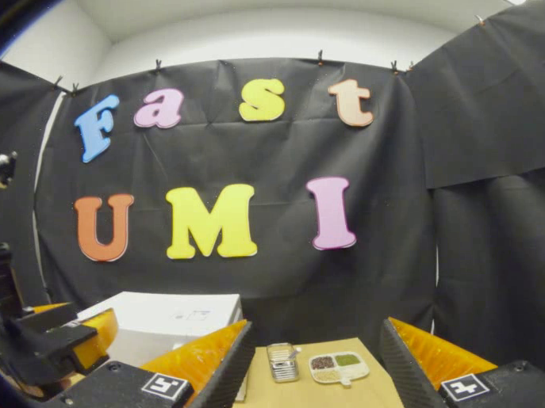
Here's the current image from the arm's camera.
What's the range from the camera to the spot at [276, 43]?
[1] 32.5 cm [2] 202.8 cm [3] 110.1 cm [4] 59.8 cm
3
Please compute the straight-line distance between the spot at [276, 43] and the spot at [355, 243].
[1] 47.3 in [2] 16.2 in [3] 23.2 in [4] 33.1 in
1
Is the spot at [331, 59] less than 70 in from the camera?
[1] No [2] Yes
2
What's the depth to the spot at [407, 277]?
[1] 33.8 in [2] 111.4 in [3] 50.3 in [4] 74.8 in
1
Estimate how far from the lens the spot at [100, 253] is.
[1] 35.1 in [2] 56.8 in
1
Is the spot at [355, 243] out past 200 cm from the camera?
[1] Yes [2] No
2
